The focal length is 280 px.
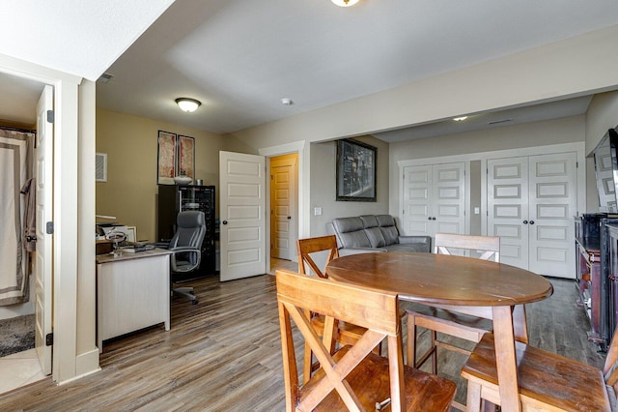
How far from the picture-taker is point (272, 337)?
2.46 metres

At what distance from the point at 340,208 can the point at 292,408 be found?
3809 millimetres

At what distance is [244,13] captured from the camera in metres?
1.98

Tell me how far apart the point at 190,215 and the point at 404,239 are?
3746 mm

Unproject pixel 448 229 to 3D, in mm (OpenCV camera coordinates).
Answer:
(2709, 459, 5414)

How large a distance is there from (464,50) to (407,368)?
264 centimetres

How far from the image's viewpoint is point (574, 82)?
2.24 metres

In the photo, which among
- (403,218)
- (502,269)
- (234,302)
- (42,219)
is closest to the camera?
(502,269)

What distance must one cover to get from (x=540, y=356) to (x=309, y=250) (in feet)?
4.15

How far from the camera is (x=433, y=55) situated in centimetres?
256

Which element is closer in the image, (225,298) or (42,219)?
(42,219)

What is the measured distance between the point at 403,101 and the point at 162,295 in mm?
3230

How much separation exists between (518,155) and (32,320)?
6.91 m

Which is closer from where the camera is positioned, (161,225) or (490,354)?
(490,354)

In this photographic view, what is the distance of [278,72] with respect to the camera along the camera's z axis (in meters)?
2.89

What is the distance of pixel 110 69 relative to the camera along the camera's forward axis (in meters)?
2.78

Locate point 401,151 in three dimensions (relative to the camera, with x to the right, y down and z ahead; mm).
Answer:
(1998, -1182, 6043)

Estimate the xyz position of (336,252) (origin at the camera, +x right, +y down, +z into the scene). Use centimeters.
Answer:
(22, 37, 219)

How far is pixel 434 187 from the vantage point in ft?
18.3

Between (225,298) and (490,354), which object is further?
(225,298)

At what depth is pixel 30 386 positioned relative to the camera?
5.92 ft

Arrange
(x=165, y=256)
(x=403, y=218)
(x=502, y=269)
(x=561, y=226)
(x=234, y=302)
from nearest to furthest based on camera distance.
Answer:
(x=502, y=269)
(x=165, y=256)
(x=234, y=302)
(x=561, y=226)
(x=403, y=218)

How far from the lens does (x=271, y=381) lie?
1850 millimetres
